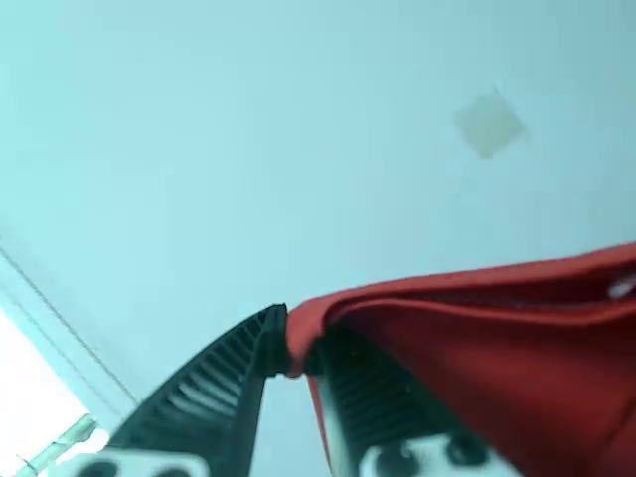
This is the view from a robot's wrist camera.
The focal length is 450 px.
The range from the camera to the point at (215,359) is 10.6cm.
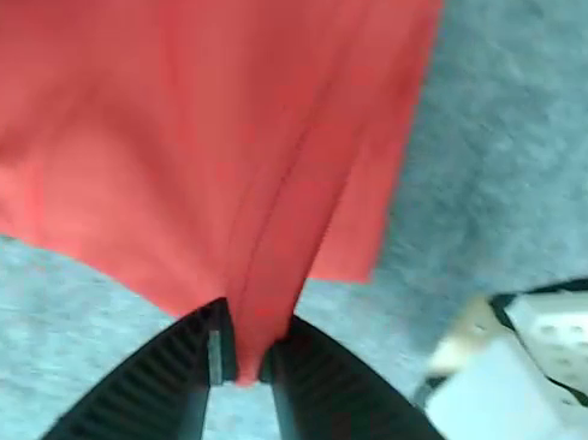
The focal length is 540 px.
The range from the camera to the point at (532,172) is 19.7cm.
